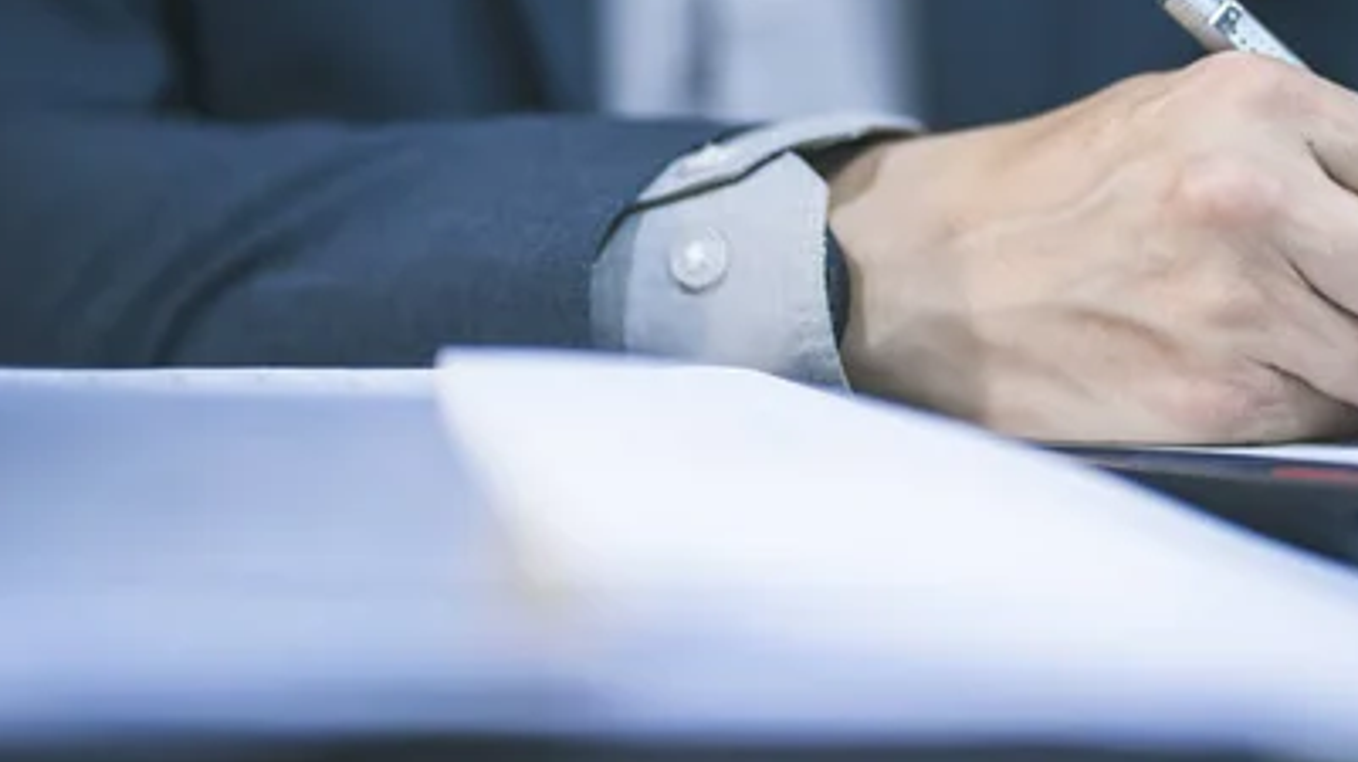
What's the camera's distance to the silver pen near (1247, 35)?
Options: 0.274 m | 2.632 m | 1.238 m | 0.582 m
0.582 m
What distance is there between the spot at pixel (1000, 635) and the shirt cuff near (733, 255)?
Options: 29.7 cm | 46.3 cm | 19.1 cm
19.1 cm
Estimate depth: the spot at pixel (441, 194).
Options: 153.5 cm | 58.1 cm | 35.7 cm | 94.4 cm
58.1 cm
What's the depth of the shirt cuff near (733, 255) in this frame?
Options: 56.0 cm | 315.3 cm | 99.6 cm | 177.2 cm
56.0 cm
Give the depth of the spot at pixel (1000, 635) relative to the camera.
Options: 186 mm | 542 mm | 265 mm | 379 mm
379 mm
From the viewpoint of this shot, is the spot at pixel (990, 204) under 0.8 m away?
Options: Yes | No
Yes
